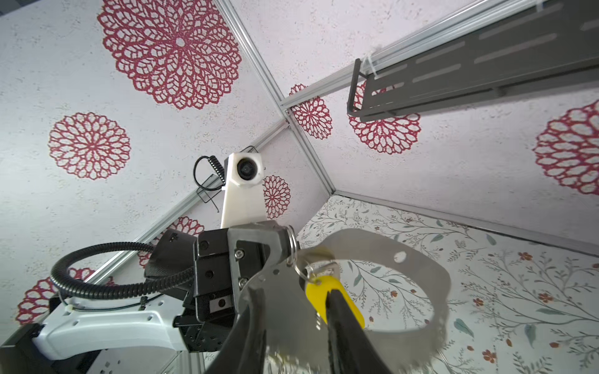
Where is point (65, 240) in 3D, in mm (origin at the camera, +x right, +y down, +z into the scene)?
(-631, 149, 567)

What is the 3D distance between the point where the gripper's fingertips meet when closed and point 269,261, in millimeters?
48

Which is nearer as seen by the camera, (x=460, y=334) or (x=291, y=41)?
(x=460, y=334)

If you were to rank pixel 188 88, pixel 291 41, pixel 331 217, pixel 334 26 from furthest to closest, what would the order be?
pixel 331 217
pixel 188 88
pixel 291 41
pixel 334 26

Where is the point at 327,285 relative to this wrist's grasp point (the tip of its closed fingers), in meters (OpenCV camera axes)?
(0.017, 0.003, 0.020)

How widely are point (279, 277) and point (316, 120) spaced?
688mm

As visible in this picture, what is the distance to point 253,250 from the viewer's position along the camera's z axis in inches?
6.93

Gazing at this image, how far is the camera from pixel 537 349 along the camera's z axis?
313 millimetres

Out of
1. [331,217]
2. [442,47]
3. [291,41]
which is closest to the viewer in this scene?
[442,47]

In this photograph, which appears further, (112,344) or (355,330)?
(112,344)

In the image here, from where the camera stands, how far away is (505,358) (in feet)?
1.059

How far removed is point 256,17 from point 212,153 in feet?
1.405

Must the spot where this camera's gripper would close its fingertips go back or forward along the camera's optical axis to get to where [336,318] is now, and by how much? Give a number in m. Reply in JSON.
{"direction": "back", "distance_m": 0.019}

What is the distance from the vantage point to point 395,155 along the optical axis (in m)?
0.601

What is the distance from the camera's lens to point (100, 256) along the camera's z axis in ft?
1.986

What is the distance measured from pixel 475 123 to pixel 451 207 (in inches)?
9.64

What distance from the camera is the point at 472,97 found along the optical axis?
0.948ft

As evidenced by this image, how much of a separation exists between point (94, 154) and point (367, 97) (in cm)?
73.2

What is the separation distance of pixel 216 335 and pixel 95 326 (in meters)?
0.159

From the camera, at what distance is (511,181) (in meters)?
0.423

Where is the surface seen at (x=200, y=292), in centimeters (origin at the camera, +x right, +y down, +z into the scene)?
(-7.9, 8.3, 16.9)

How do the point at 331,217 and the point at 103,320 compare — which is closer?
the point at 103,320

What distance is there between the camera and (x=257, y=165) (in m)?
0.217

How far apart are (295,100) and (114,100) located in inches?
20.74

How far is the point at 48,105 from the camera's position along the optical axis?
0.528 metres

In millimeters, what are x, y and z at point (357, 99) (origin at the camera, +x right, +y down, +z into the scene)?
(160, -208, 564)

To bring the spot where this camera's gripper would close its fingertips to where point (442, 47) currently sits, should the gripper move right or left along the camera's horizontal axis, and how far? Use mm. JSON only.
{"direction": "right", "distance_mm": 234}
